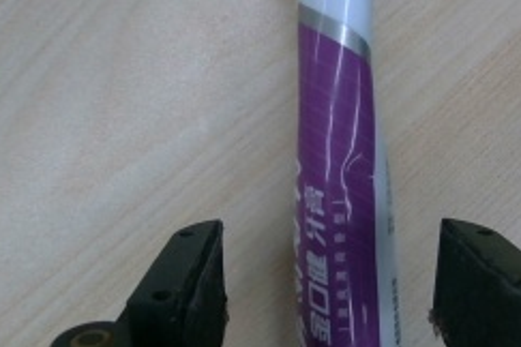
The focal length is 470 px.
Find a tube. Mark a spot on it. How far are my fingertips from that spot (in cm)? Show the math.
Where the fingertips would meet: pixel (332, 251), depth ≈ 11.4 cm
Tube: pixel (348, 330), depth ≈ 10.8 cm
Ahead = object depth - fingertip depth = 10.8 - 11.4 = -0.6 cm
Right of the fingertips ≈ 0.3 cm
Down from the fingertips ≈ 1.8 cm
Straight-line distance = √(ahead² + right² + down²) = √((-0.6)² + 0.3² + 1.8²) = 1.9 cm
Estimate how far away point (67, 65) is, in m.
0.125
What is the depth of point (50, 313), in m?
0.131
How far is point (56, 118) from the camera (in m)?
0.126
